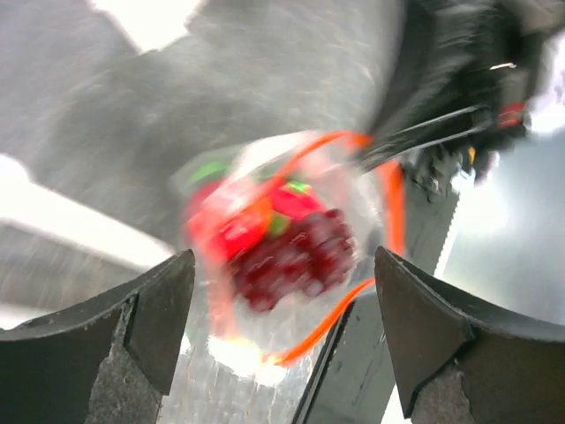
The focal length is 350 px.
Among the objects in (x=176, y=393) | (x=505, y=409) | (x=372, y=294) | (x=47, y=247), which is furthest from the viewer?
(x=372, y=294)

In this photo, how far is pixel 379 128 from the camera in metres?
0.215

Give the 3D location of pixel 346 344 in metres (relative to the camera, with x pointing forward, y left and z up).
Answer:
(0.489, -0.083, -0.186)

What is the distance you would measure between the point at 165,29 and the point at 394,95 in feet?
1.114

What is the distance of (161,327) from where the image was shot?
4.30 inches

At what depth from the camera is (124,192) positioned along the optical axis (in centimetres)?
39.8

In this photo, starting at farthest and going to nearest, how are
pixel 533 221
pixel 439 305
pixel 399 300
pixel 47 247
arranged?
pixel 533 221, pixel 47 247, pixel 399 300, pixel 439 305

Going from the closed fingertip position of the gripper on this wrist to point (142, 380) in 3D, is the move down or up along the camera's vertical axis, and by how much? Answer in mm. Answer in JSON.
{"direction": "down", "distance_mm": 27}

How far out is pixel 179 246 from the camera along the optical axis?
41.6 centimetres

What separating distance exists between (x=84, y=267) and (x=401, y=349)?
0.374m

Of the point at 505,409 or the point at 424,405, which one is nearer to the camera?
the point at 505,409

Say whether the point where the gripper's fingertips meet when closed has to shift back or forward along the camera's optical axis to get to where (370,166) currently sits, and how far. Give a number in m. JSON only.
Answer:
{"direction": "forward", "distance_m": 0.085}

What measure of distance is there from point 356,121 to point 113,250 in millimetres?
373

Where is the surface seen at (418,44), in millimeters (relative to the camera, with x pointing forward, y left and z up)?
(177, -67, 87)

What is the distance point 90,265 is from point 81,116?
0.552 ft

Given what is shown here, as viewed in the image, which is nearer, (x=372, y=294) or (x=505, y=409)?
(x=505, y=409)

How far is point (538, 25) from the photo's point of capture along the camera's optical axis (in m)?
0.155

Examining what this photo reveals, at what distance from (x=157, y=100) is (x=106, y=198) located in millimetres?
132

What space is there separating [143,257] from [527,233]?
660mm

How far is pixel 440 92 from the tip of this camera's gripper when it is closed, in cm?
12.9

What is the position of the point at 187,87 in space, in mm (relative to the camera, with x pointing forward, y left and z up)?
(432, 125, 158)

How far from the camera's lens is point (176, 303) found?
0.405 feet

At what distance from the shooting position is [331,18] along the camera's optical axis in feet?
1.687

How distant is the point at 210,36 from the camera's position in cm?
44.6

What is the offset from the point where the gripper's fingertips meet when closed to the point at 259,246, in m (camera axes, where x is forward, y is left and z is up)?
(0.161, 0.024, -0.011)

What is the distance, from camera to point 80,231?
36.3 centimetres

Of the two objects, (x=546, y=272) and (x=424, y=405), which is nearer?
(x=424, y=405)
